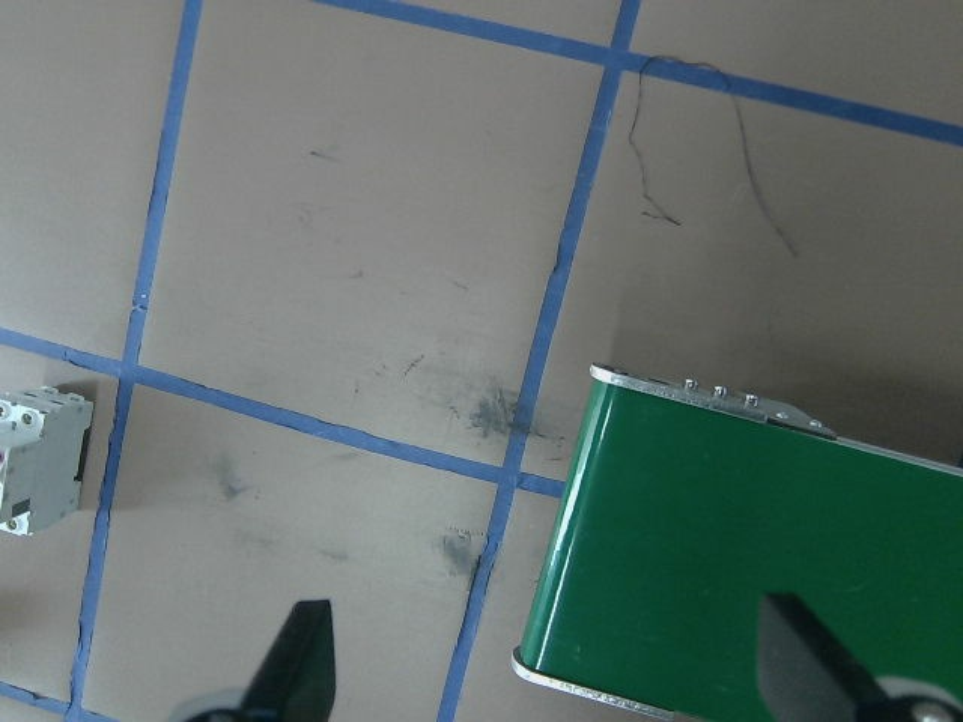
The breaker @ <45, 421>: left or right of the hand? left
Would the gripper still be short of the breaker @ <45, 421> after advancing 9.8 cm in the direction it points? Yes.
